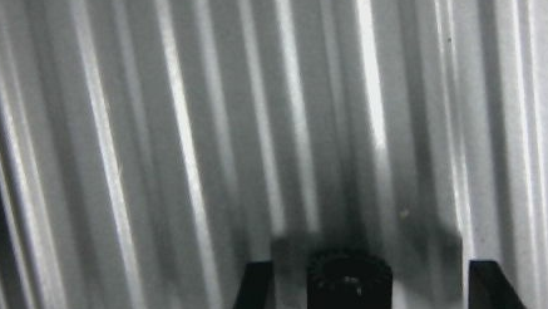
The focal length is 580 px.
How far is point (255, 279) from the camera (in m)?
0.14
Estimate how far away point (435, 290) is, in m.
0.16
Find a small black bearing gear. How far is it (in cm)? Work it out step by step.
Location: (347, 280)
Endpoints: (307, 290), (391, 290)
Size in pixels = 391 - 307 = 84 px
Physical size ≈ 2.1 cm
Depth = focal length * physical size / size in pixels = 580 * 2.1 / 84 = 14.5 cm
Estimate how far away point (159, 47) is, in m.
0.15
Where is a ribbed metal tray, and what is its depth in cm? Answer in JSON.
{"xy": [413, 29], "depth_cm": 14.9}
